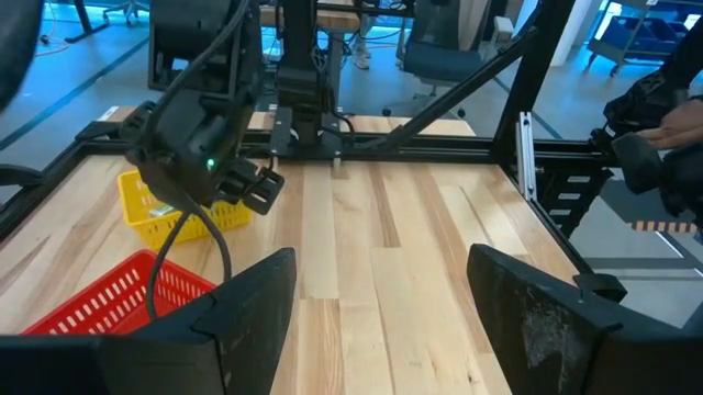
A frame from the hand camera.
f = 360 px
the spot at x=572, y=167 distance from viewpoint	68 cm
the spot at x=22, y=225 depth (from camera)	45 cm
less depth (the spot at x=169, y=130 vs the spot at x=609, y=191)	The spot at x=169, y=130
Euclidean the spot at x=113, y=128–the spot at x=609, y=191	238 cm
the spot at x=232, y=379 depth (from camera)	6 cm
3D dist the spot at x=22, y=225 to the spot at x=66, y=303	23 cm
